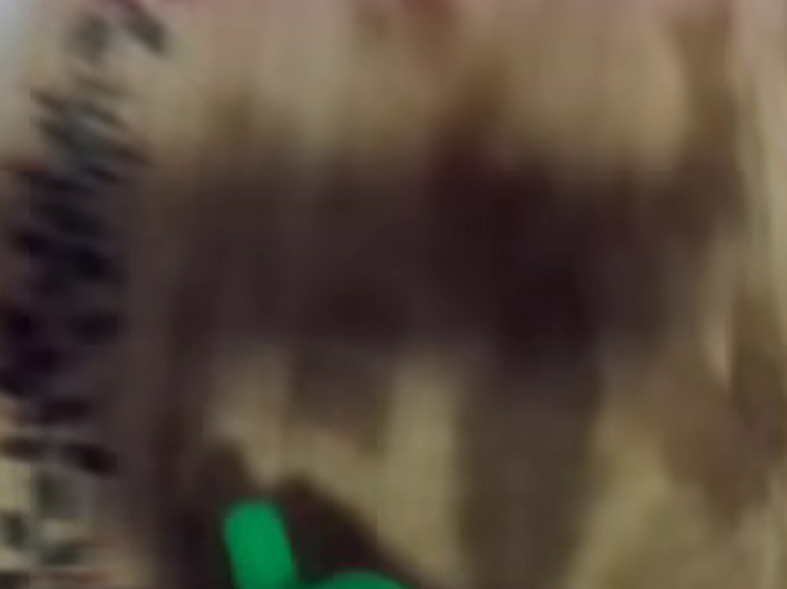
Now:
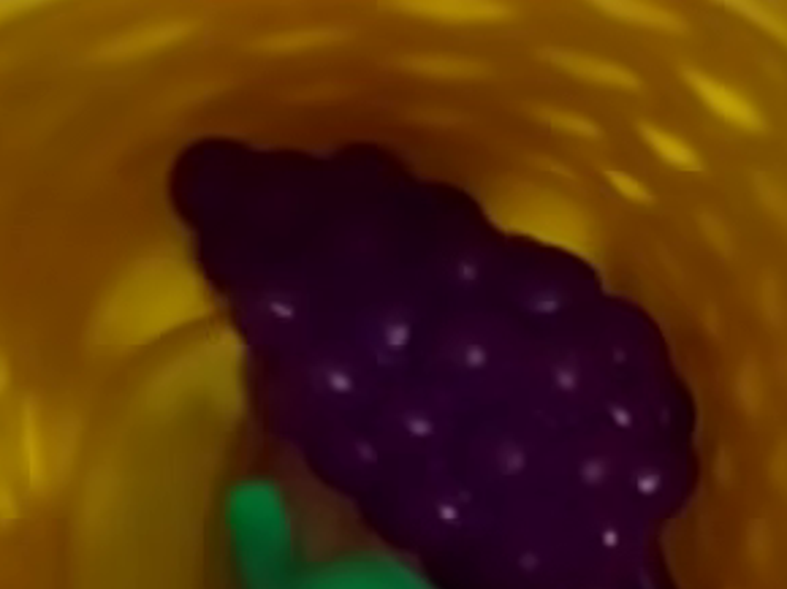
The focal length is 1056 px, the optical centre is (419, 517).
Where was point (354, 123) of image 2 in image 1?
out of view
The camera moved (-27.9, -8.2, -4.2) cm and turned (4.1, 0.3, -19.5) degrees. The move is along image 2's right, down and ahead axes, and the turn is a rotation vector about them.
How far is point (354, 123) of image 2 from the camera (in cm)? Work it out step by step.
In image 1: out of view, so can't triangulate
Depth by eye ≈ 19.7 cm
